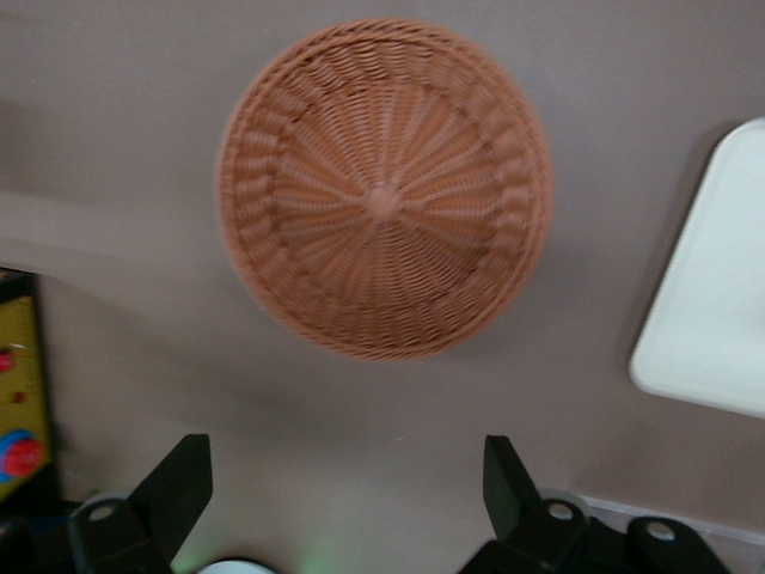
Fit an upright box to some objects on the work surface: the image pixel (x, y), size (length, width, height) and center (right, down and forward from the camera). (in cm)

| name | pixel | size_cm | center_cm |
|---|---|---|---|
| brown wicker basket | [385, 184] | [28.3, 28.0, 5.3] | [0.0, -7.9, 43.0] |

